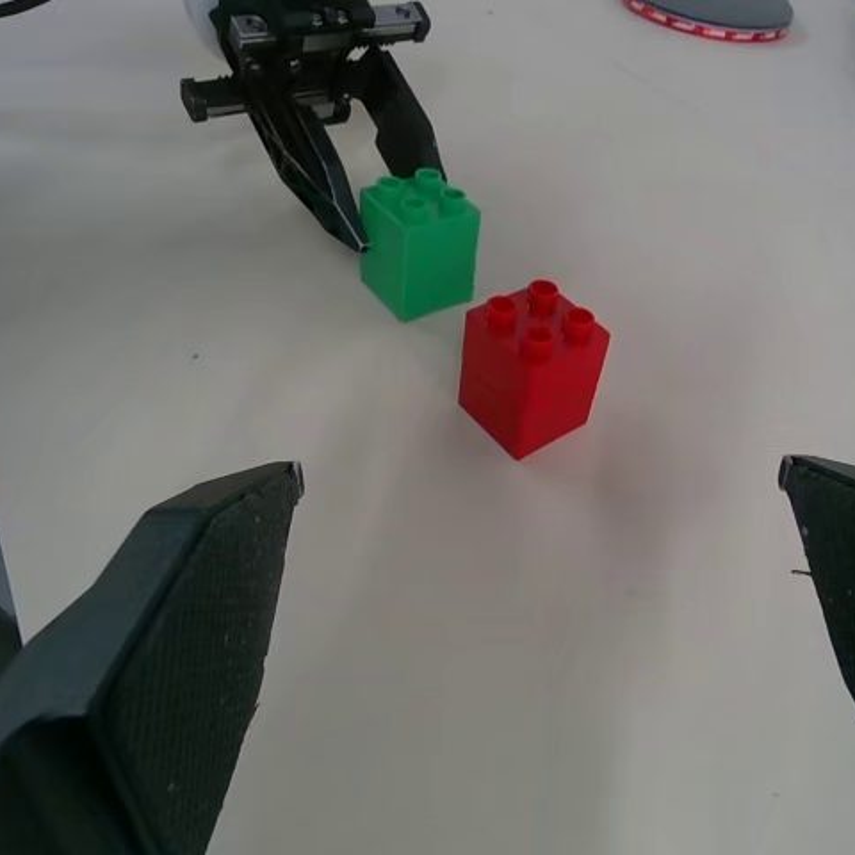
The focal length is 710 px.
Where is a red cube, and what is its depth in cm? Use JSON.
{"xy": [533, 357], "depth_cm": 19.9}
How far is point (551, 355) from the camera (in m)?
0.201
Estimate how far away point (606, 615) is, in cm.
18.5
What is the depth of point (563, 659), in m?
0.175
